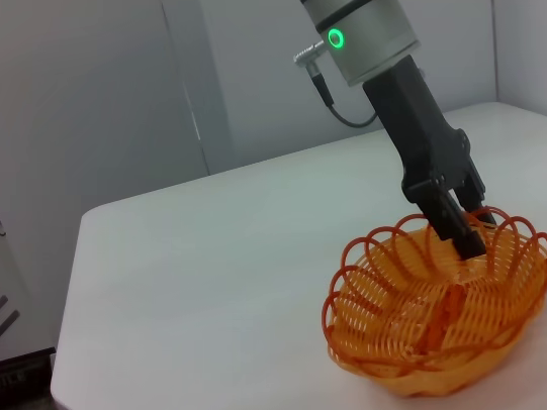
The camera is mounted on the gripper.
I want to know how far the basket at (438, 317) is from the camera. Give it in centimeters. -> 42.2
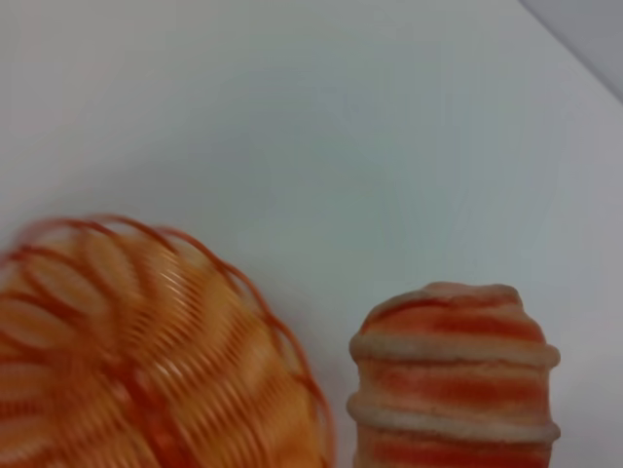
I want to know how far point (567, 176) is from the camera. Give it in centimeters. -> 36.4
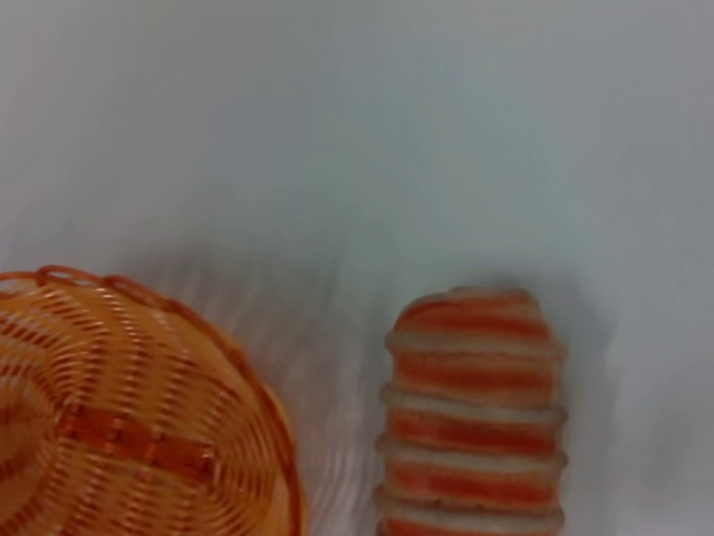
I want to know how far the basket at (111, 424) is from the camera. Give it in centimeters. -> 29.9
